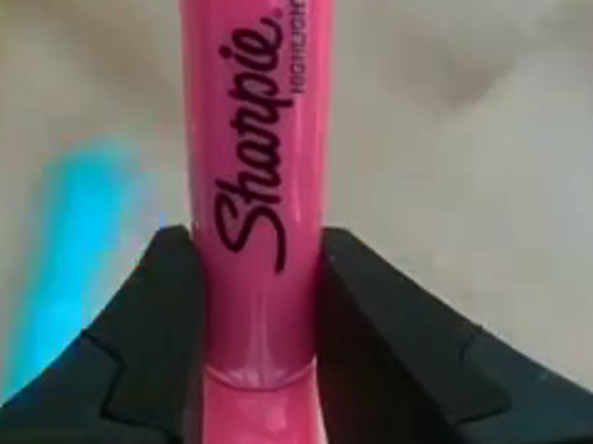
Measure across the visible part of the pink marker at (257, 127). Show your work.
Actual size ≈ 1.5 cm
Edge pixels: (189, 127), (327, 127)
Apparent size = 327 - 189 = 138 px
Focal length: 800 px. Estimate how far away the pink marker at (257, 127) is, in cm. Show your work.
Depth = focal length * actual size / apparent size = 800 * 1.5 / 138 = 8.7 cm
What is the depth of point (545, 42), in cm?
17.5
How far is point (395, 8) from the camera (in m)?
0.174
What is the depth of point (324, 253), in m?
0.097
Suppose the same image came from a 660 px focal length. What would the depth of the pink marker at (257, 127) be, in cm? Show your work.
Depth = focal length * actual size / apparent size = 660 * 1.5 / 138 = 7.2 cm
